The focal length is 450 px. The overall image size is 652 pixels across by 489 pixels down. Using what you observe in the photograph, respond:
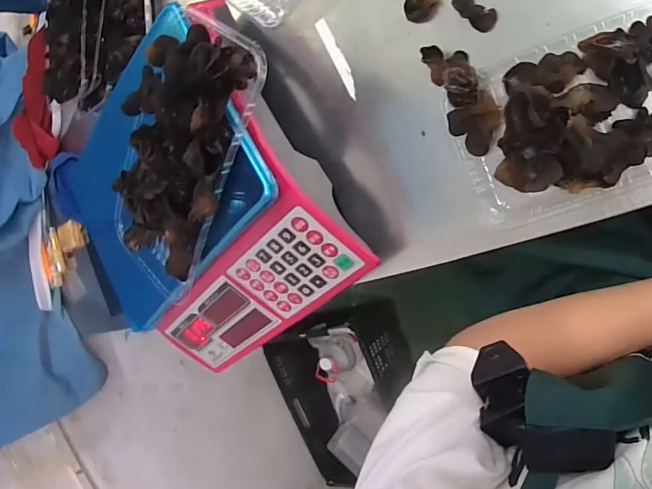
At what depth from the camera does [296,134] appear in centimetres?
45.7

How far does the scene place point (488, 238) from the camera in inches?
13.82

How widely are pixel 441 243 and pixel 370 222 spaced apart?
8.3 cm

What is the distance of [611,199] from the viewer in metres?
0.29

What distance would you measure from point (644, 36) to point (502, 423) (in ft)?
0.92

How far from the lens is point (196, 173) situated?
332 mm

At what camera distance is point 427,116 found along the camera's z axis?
1.195ft

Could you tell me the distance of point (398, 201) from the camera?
17.86 inches

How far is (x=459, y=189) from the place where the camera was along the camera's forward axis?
0.36 metres

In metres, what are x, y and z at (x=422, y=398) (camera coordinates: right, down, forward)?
(0.057, 0.098, 0.268)

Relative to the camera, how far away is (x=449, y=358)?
0.29 metres

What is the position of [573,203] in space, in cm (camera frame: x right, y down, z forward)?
(18.2, -2.9, 29.9)

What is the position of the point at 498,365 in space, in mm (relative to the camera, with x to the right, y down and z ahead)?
(97, 73, 244)

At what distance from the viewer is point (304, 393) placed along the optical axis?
1.51 metres
